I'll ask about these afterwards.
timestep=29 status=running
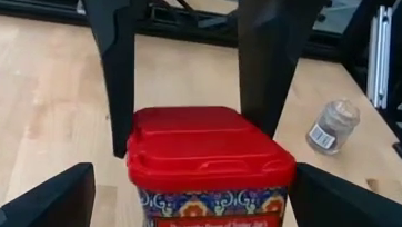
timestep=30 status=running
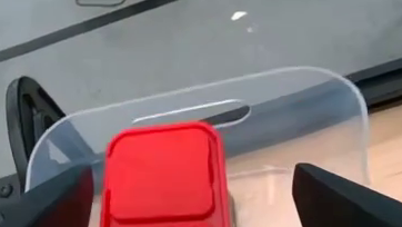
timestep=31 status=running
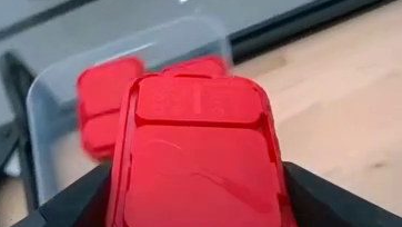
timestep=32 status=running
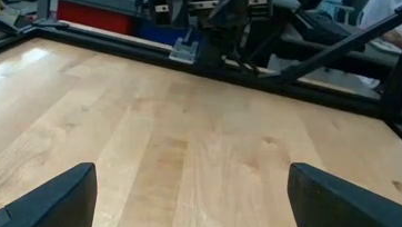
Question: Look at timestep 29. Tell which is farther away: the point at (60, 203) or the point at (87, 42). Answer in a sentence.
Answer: Checking the point at (60, 203) against the point at (87, 42), the farther from the camera turns out to be the point at (87, 42).

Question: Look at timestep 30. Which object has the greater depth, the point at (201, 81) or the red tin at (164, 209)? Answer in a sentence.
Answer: Of the point at (201, 81) and the red tin at (164, 209), the camera is farther from the point at (201, 81).

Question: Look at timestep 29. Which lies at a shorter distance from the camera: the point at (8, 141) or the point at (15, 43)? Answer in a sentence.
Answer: Between the point at (8, 141) and the point at (15, 43), the one closer to the camera is the point at (8, 141).

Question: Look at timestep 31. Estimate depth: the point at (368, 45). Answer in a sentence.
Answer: The picture puts the point at (368, 45) at a depth of 32.6 cm.

